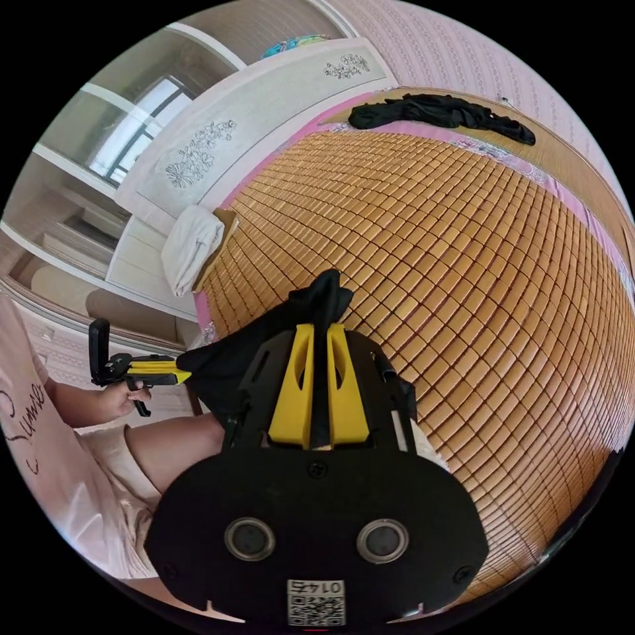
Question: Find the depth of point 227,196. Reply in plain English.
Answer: Around 72.1 cm.

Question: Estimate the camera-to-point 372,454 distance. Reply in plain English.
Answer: It's 4.7 cm away.

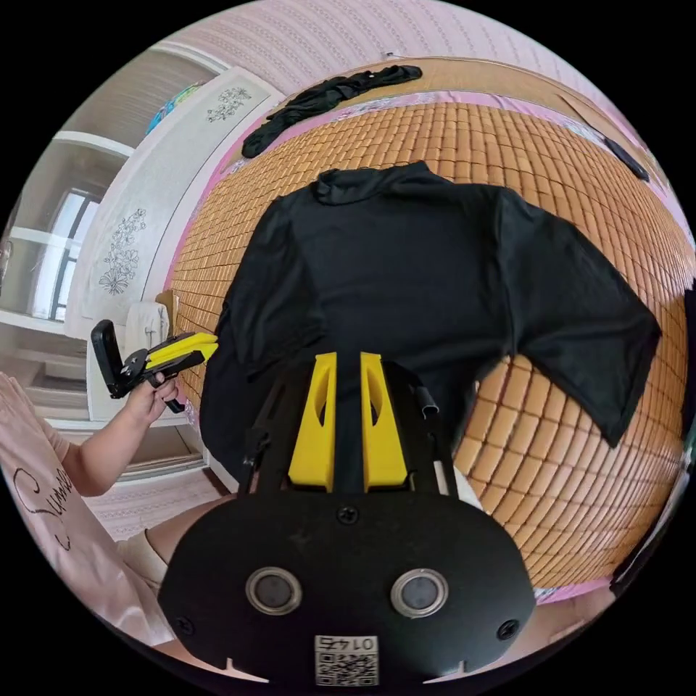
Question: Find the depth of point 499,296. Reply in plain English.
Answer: Around 15.8 cm.

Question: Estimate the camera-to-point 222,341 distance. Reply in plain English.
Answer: It's 34.1 cm away.

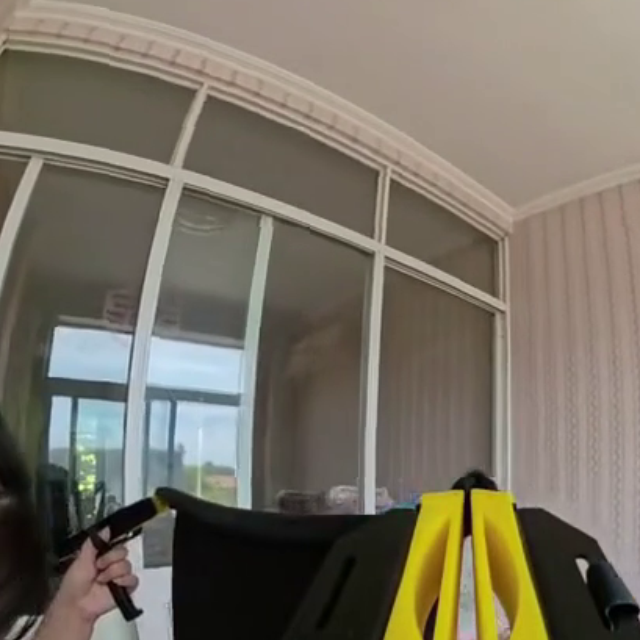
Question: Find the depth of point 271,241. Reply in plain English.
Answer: Around 196.2 cm.

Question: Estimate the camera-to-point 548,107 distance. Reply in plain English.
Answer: It's 181.5 cm away.

